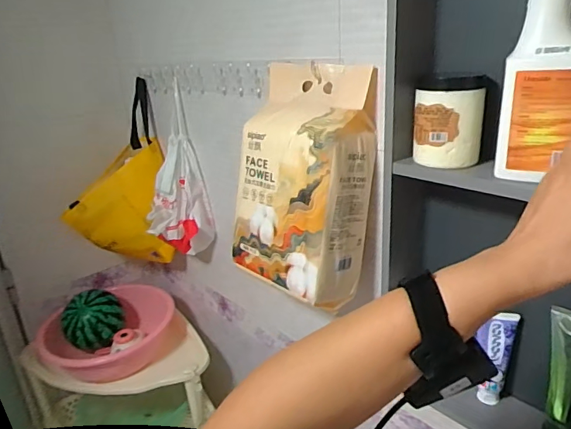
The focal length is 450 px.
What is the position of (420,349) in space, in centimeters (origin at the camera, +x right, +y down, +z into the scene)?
(9.2, 9.1, 30.5)

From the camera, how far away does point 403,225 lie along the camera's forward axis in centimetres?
63.3

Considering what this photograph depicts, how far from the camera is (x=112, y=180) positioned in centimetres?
107.0

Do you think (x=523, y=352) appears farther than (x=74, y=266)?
No

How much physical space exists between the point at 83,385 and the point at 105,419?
0.248 metres

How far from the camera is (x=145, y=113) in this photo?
1.093 metres

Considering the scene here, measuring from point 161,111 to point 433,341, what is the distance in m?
0.922

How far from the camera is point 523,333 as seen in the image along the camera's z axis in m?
0.576

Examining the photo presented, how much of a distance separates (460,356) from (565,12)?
0.320 meters

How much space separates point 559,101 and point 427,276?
23.1cm

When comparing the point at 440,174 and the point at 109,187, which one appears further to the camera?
the point at 109,187

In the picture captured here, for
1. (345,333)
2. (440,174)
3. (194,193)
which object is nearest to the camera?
(345,333)

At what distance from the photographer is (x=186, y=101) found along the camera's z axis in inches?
39.80

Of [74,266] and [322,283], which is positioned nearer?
[322,283]

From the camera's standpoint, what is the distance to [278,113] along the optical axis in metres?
0.711

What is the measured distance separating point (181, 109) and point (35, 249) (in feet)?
1.548

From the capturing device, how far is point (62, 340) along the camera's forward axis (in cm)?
109.0

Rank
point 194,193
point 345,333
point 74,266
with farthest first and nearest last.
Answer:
1. point 74,266
2. point 194,193
3. point 345,333

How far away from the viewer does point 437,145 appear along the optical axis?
503 mm

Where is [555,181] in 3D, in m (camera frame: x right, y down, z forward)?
(0.184, -0.023, 0.308)

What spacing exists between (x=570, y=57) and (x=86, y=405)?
140.7 cm

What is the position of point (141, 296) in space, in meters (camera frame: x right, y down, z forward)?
(-0.390, 0.223, 1.226)

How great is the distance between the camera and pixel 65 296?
1235 mm
